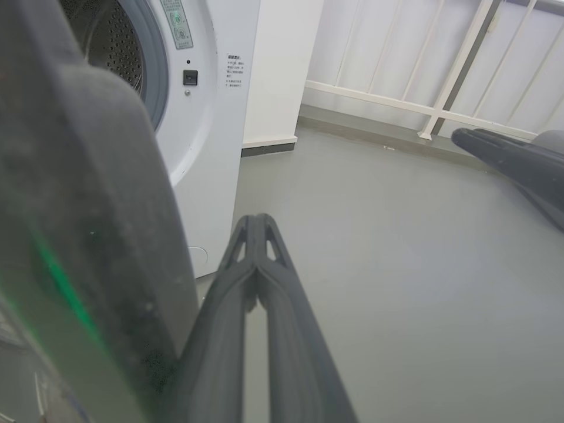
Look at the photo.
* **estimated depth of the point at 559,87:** 60.9 in
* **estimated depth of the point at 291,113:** 53.0 in
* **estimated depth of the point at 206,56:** 16.3 in
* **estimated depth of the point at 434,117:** 70.3 in
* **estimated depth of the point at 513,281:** 37.1 in
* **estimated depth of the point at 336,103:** 76.1 in
